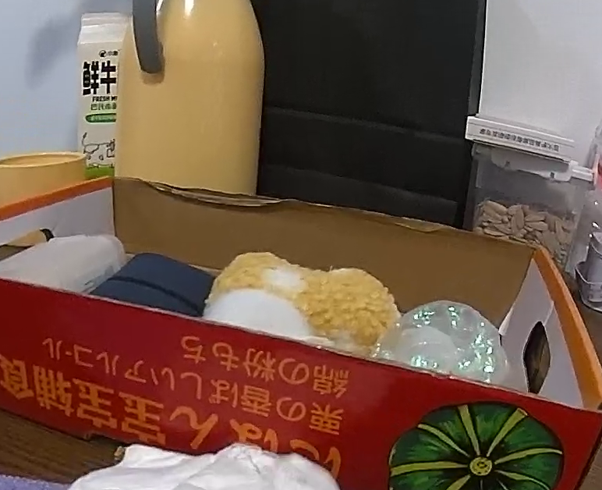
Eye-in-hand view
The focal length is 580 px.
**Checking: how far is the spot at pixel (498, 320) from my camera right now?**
I'd say 0.385 m.

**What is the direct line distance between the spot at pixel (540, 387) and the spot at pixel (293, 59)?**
roughly 0.455 m

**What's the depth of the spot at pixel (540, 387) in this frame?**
Its depth is about 0.244 m.

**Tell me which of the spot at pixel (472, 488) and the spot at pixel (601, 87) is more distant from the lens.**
Farther: the spot at pixel (601, 87)

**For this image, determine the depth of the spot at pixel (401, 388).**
About 0.175 m from the camera.

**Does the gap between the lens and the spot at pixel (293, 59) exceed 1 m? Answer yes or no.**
No

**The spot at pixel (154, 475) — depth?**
It's roughly 0.132 m from the lens.

